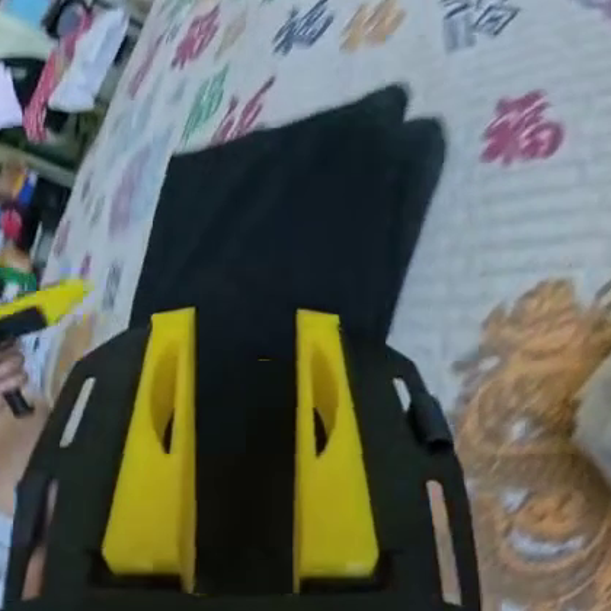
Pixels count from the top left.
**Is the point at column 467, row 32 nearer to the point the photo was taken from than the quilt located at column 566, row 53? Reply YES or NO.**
NO.

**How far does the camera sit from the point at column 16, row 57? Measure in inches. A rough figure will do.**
I'd say 57 in.

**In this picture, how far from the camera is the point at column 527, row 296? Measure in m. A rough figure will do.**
The depth is 0.19 m.

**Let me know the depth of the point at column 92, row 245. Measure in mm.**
About 668 mm.

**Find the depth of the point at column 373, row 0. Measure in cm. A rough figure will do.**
It's roughly 32 cm from the lens.

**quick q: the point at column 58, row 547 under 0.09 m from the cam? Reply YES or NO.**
YES.

